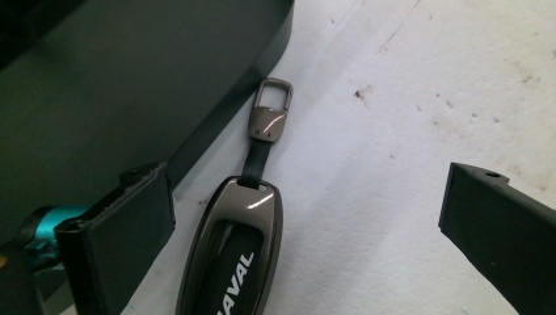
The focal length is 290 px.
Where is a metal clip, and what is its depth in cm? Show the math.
Pixel: (266, 118)
Endpoints: (253, 105), (286, 114)
Span in the image = sqrt((286 - 253)^2 + (114 - 105)^2) = 34 px
True span ≈ 2.0 cm
Depth = focal length * true span / span in the image = 290 * 2.0 / 34 = 17.1 cm
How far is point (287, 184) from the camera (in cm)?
16.0
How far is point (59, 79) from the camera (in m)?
0.17
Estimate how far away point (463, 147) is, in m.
0.17
